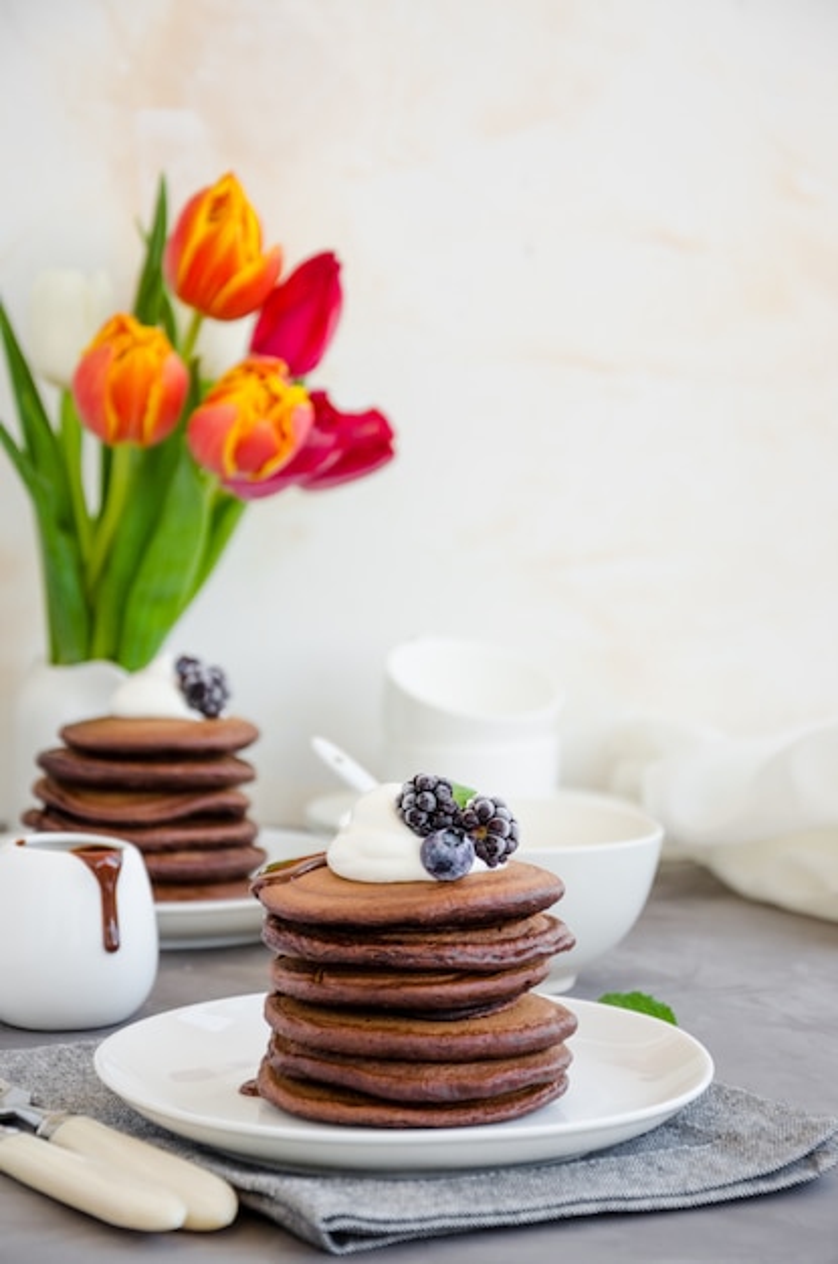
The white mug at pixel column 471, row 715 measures 4 inches across.
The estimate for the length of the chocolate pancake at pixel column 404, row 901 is 4 inches.
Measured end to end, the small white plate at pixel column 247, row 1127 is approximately 7 inches.
